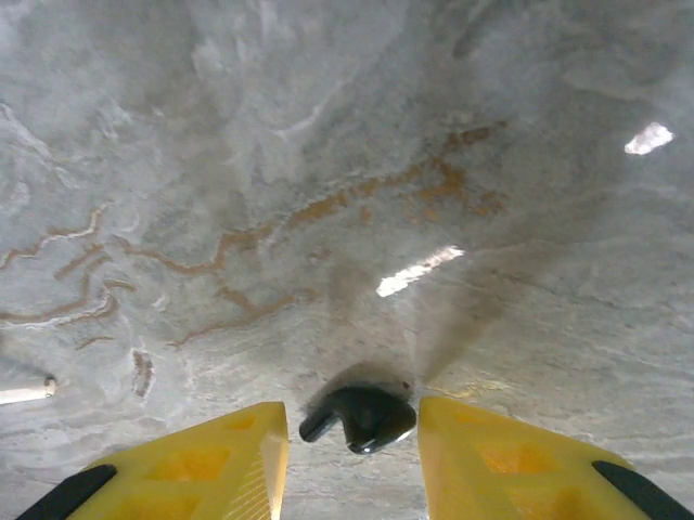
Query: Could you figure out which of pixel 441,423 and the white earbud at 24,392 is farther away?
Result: The white earbud at 24,392
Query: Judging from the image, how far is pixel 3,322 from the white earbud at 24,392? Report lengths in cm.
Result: Roughly 2.5 cm
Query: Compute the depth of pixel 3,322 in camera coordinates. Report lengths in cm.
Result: Roughly 12.2 cm
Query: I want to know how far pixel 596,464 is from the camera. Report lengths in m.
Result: Roughly 0.063 m
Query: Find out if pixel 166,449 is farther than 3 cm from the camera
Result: Yes
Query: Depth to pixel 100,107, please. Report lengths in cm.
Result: Roughly 7.1 cm
